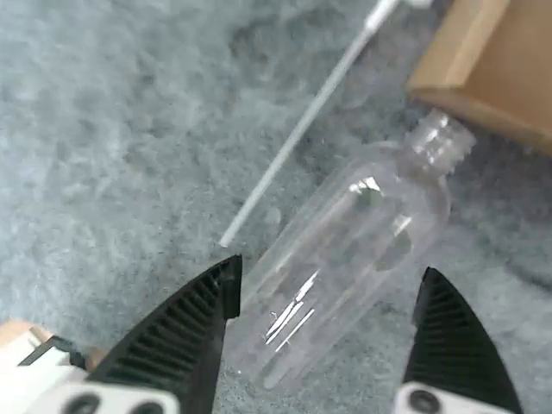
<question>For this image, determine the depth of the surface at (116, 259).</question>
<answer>about 8 inches</answer>
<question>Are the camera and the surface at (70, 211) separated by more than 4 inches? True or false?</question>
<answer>true</answer>
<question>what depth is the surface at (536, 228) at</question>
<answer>about 7 inches</answer>
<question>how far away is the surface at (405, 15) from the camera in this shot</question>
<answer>about 6 inches</answer>
